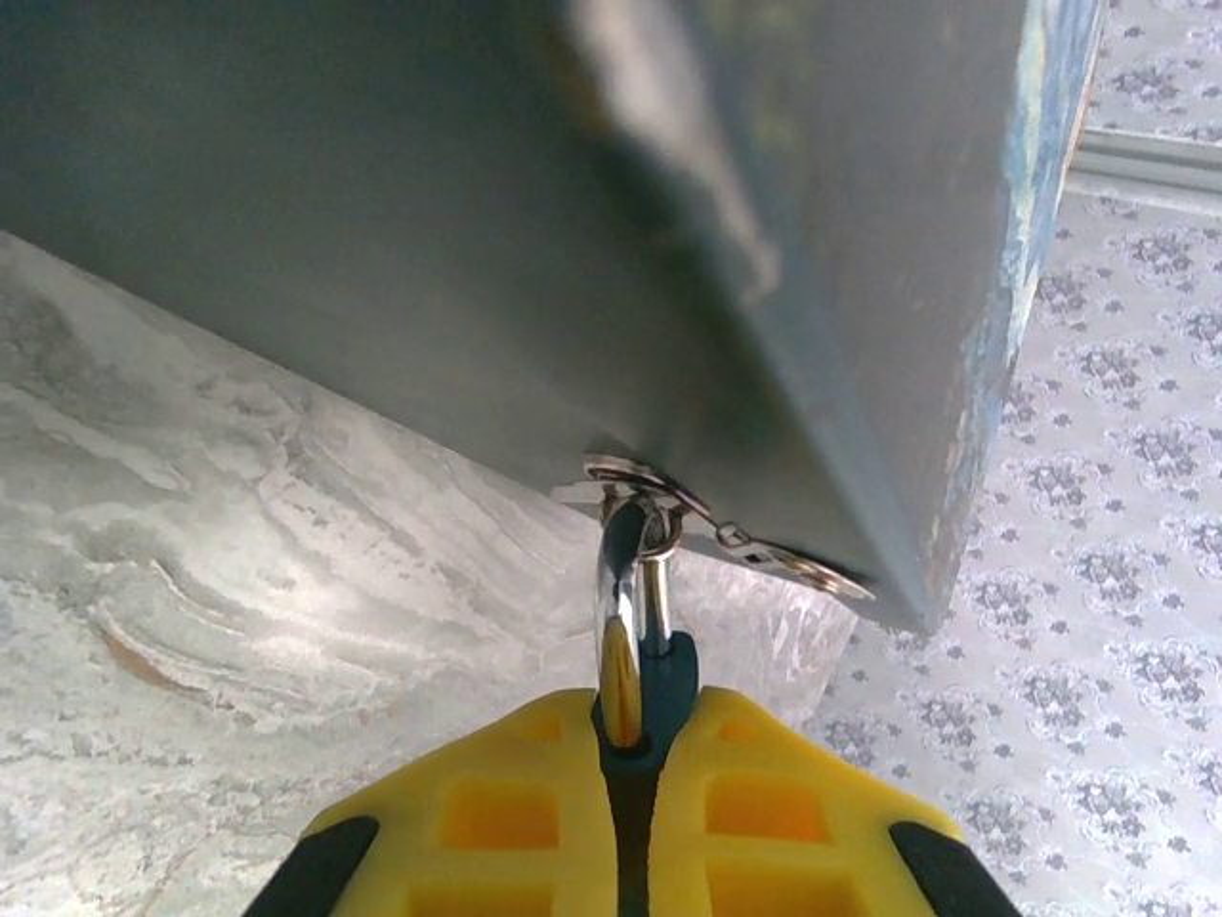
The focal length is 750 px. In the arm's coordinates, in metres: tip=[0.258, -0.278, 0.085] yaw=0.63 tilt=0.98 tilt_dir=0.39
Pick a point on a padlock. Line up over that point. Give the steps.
Padlock: at (619, 616)
Going straight down, the gripper lands at: (283, 522)
Offset right in the picture ≈ 0.001 m
Offset up in the picture ≈ 0.020 m (as if seen from straight overhead; perspective puts the point's pixel below the landing spot)
Picture right, in the arm's axes = (cos(yaw), sin(yaw)) = (cos(0.63), sin(0.63)) = (0.808, 0.589)
Picture up, in the arm's axes = (-sin(yaw), cos(yaw)) = (-0.589, 0.808)
Move = offset right · picture right + offset up · picture up = 0.001 · (0.808, 0.589) + 0.020 · (-0.589, 0.808) = (-0.011, 0.017) m
Target = tip + move = (0.258, -0.278) + (-0.011, 0.017) = (0.247, -0.261) m
Distance to move = √((-0.011)² + 0.017²) = 0.02025 m
Lined up already (within 0.02 m)? 0.02025 ≥ 0.02, so no
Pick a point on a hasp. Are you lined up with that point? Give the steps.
Hasp: at (669, 493)
Going straight down, the gripper lands at: (283, 522)
Offset right in the picture ≈ 0.016 m
Offset up in the picture ≈ 0.025 m
Picture right, in the arm's axes = (cos(yaw), sin(yaw)) = (cos(0.63), sin(0.63)) = (0.808, 0.589)
Picture up, in the arm's axes = (-sin(yaw), cos(yaw)) = (-0.589, 0.808)
Move = offset right · picture right + offset up · picture up = 0.016 · (0.808, 0.589) + 0.025 · (-0.589, 0.808) = (-0.002, 0.030) m
Target = tip + move = (0.258, -0.278) + (-0.002, 0.030) = (0.256, -0.248) m
Distance to move = √((-0.002)² + 0.030²) = 0.030 m
Lined up (within 0.02 m)? 0.030 ≥ 0.02, so no
